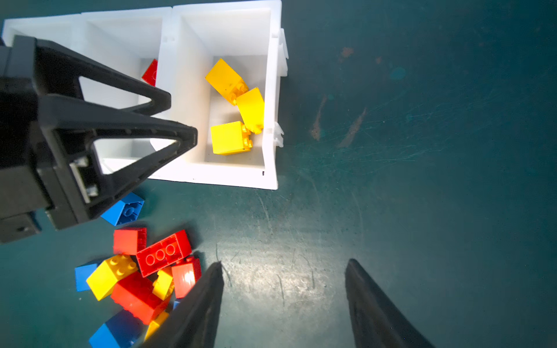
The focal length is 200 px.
Question: Nudging the yellow brick at (229, 135) sideways with fingers on its left side in the camera's view: away from the gripper or toward the gripper? Format: JSON
Answer: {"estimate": "toward the gripper"}

Question: Suppose the lens faces north horizontally: is the yellow lego at (117, 267) more to the west or east of the image centre? Format: JSON
Answer: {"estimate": "west"}

Question: Suppose the camera faces due south. Is the yellow brick at (229, 135) on the west or east side of the yellow lego at (117, 267)? Format: JSON
Answer: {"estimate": "west"}

Question: Should a rope on the blue lego at (124, 210) be pulled leftwards to centre it in the frame? Format: JSON
Answer: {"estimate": "no"}

